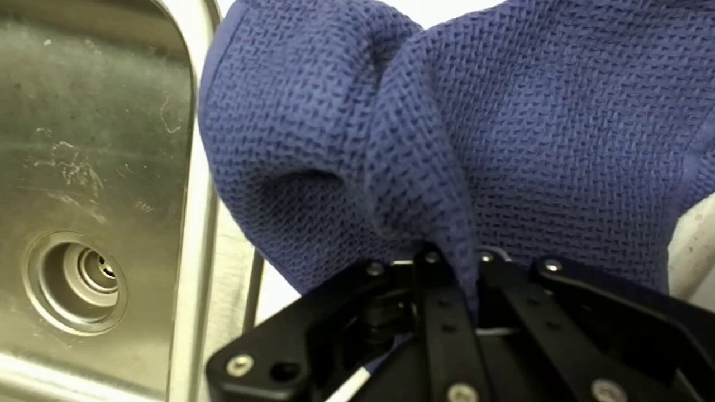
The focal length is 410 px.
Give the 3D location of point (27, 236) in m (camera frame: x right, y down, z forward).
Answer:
(-0.338, 0.041, 0.413)

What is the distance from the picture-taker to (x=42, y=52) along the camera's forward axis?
1.150ft

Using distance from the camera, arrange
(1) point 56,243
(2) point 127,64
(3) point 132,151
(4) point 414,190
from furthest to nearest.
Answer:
(1) point 56,243, (3) point 132,151, (2) point 127,64, (4) point 414,190

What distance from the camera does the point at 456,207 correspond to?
12.3 centimetres

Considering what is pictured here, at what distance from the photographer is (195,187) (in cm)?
22.6

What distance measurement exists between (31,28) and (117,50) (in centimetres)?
7.8

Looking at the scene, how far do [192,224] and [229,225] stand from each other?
0.02 metres

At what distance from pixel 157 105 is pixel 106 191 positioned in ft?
0.34

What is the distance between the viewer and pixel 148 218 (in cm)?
38.6

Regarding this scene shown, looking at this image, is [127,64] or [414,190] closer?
[414,190]

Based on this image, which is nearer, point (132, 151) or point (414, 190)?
point (414, 190)

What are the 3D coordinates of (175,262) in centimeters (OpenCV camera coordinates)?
(-18.1, 6.4, 39.7)

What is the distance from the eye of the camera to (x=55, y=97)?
1.186 ft

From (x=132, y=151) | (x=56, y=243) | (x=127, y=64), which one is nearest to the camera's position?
(x=127, y=64)

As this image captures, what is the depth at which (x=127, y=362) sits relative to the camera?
433mm

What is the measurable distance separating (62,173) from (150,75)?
5.45 inches

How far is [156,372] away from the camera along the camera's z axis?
431mm

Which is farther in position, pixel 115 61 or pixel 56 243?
pixel 56 243

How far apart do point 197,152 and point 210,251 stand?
0.06 m

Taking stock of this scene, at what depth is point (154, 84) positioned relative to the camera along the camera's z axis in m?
0.34

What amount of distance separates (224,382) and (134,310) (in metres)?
0.41

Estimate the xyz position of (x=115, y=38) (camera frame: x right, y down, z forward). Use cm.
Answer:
(-20.0, -12.9, 33.1)

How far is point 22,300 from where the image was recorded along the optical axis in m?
0.43
